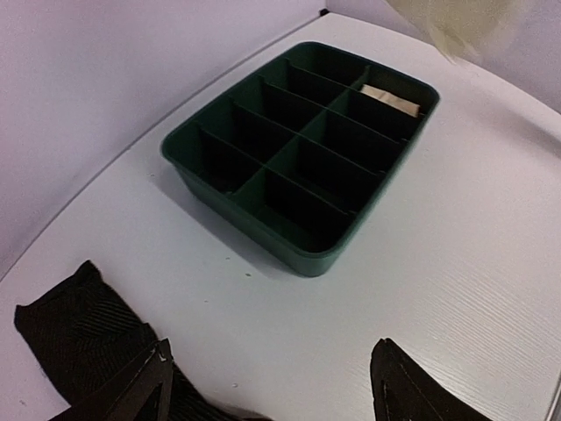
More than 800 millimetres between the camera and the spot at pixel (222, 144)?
no
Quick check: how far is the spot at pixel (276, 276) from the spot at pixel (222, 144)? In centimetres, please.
about 16.7 centimetres
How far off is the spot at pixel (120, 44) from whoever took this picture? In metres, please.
about 0.367 metres
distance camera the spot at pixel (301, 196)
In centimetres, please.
about 30.9 centimetres
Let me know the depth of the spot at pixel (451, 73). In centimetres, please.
about 51.0 centimetres
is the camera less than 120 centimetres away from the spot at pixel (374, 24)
yes
